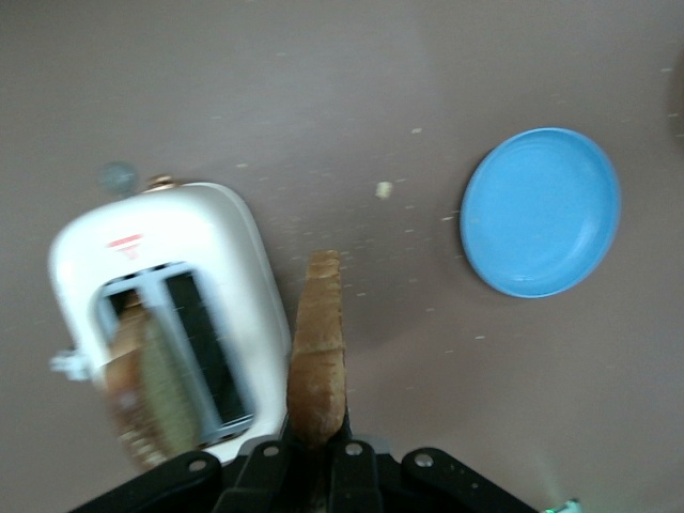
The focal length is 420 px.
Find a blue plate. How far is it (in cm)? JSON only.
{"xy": [540, 211], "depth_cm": 49.9}
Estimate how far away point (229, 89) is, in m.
0.425
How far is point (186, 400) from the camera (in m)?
0.317
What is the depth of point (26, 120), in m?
0.403
